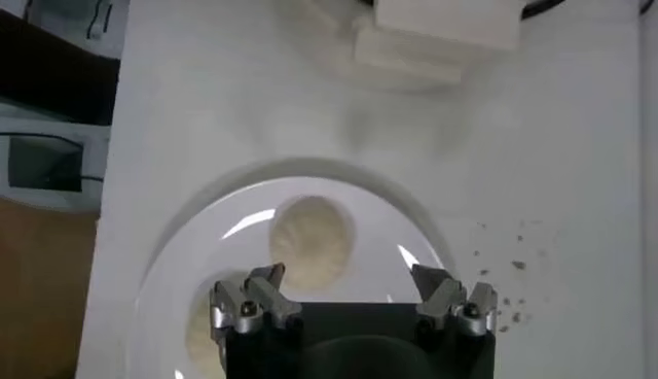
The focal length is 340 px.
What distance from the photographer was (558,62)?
1.231 feet

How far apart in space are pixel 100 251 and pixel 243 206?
147mm

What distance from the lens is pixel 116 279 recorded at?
0.324 metres

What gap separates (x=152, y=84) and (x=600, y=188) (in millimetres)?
492

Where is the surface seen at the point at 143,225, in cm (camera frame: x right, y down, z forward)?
(-18.7, 3.4, 33.0)

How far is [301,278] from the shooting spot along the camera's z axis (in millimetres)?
334

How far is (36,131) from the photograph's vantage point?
79.2 centimetres

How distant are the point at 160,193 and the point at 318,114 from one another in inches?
6.96

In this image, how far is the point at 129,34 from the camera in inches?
13.71

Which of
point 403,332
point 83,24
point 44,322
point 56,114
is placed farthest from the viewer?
point 44,322

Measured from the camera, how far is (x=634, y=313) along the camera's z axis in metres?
0.359

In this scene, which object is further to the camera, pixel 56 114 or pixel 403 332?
pixel 56 114

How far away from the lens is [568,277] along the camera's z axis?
357 millimetres

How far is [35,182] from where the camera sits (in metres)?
0.831

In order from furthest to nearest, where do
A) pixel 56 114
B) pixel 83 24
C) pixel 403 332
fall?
pixel 83 24, pixel 56 114, pixel 403 332

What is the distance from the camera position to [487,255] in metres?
0.353

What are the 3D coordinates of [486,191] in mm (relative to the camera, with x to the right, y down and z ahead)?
(164, 0, 358)

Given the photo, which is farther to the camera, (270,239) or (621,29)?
(621,29)

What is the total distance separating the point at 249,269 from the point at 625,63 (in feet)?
1.555

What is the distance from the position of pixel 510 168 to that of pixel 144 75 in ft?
1.304

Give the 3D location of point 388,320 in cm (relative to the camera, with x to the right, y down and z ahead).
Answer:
(2.5, 5.9, 15.4)

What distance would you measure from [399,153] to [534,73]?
0.180 metres

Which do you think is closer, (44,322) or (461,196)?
(461,196)
